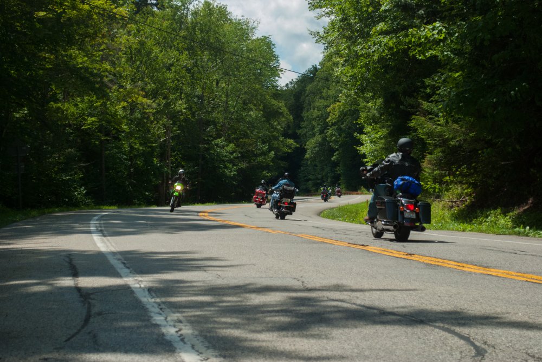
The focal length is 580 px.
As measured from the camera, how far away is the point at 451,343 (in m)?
4.00

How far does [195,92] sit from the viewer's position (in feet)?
175

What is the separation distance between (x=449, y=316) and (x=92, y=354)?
9.27 ft

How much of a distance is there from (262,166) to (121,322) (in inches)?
2414

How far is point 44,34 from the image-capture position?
21.4m

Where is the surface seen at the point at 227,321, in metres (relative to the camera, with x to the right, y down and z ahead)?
(-0.35, 1.13, 4.64)

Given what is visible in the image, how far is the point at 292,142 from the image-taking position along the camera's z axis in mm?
75938

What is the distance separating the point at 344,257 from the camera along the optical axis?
8539 millimetres

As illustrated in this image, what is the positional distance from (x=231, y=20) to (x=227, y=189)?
17.5 metres

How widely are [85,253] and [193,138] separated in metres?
44.9

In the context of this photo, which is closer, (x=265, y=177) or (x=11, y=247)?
(x=11, y=247)

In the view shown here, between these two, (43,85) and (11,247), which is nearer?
(11,247)

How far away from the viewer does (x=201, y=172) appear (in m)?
55.2

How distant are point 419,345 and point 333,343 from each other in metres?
0.58

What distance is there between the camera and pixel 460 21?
16422 mm

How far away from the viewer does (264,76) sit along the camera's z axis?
66.1 metres

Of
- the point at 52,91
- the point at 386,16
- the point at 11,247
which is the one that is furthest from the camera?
the point at 52,91

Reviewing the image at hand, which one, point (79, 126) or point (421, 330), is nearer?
point (421, 330)

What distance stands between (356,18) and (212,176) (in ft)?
103

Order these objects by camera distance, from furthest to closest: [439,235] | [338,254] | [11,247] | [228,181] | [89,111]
1. [228,181]
2. [89,111]
3. [439,235]
4. [11,247]
5. [338,254]

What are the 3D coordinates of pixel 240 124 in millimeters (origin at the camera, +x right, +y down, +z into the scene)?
(-3212, -5970, 60719)

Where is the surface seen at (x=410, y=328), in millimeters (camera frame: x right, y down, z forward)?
(1063, 1127, 4426)

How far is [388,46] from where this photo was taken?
2155 cm
